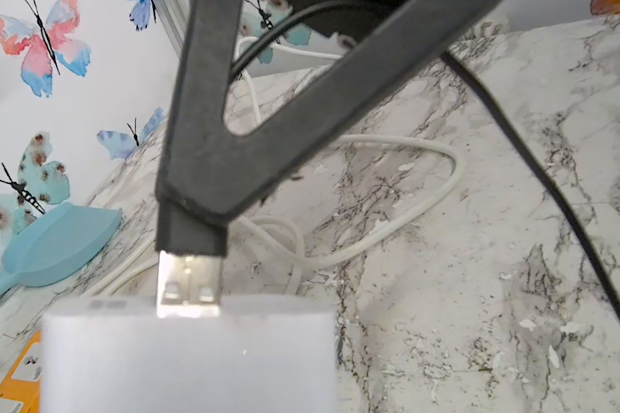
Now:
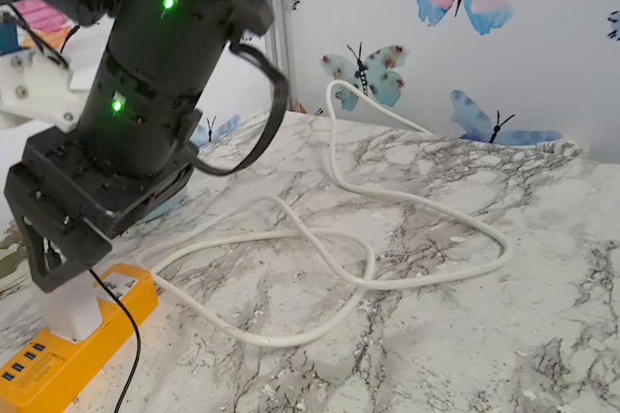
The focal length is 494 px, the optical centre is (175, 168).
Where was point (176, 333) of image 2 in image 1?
hidden
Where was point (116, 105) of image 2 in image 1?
moved
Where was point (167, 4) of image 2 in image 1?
moved
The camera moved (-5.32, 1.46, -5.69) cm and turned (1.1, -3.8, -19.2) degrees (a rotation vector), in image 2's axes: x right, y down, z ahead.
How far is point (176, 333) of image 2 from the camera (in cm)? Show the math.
Same point in image 1: hidden, so can't triangulate
Depth: about 43.0 cm
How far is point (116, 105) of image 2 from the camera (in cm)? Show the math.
Same point in image 1: it moved, so can't triangulate
Depth: about 23.8 cm
